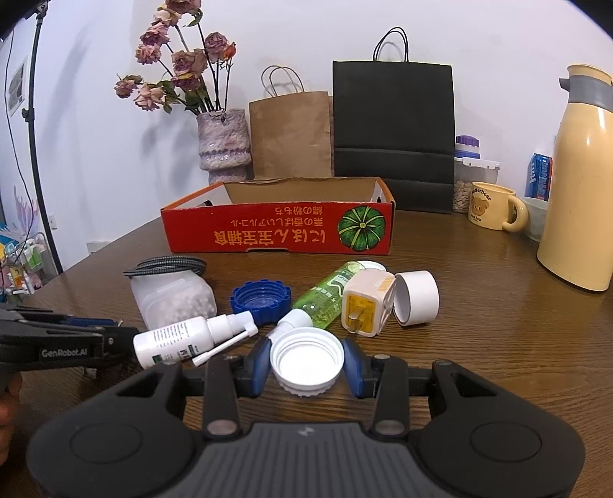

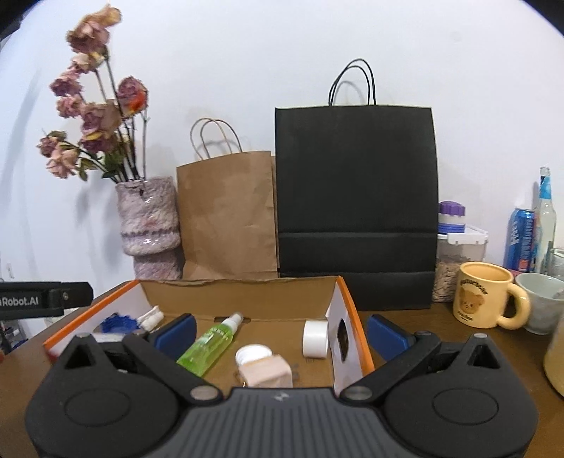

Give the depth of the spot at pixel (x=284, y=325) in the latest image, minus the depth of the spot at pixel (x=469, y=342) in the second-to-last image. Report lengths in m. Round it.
0.17

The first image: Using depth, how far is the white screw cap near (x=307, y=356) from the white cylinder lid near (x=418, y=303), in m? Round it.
0.12

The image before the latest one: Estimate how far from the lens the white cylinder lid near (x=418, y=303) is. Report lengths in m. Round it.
0.21

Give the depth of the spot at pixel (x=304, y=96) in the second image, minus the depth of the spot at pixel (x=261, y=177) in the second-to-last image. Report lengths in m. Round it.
-0.24

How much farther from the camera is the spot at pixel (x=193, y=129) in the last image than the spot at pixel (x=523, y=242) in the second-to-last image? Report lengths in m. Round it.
0.10

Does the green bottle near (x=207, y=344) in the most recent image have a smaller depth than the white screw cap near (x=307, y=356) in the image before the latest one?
No

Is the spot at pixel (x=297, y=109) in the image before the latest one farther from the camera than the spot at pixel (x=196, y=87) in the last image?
Yes

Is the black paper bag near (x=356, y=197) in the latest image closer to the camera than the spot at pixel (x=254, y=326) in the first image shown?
No

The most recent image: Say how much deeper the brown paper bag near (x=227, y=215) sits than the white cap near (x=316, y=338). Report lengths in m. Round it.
0.19

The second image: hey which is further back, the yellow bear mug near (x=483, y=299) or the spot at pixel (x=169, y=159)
spot at pixel (x=169, y=159)

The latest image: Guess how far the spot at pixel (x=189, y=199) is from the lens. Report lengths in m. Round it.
0.49

